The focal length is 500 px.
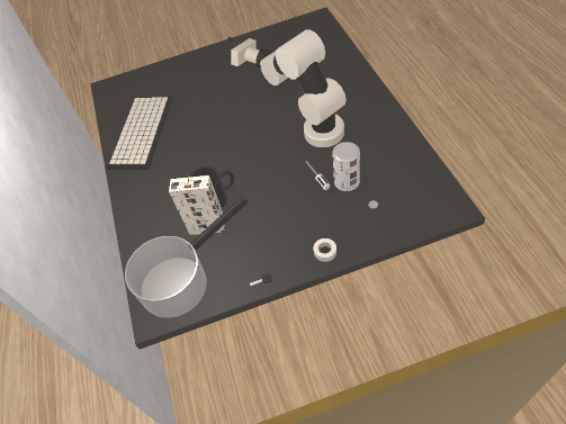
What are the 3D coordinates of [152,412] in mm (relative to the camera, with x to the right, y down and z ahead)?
(-379, 582, 1430)

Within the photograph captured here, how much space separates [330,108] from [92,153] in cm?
97.8

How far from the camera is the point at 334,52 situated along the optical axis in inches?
65.44

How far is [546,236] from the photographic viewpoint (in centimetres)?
189.4

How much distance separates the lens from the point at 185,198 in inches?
46.04

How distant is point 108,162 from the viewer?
57.80 inches

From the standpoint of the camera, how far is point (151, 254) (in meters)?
1.209

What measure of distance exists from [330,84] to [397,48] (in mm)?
1495

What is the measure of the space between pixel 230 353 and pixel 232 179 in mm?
735

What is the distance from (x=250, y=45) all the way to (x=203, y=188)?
64.3cm

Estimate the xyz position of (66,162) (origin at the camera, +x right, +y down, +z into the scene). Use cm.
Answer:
(-63.7, -14.6, 146.6)

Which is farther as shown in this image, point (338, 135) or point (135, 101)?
point (135, 101)

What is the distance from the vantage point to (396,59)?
2.602m

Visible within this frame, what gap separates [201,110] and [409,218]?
73.3 cm

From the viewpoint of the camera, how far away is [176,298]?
1.094 metres

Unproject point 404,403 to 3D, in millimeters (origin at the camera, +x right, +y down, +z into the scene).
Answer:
(222, 350, 913)

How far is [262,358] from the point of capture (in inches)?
68.52

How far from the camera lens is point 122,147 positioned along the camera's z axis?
1.494 m

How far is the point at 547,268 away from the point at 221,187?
1.253 metres
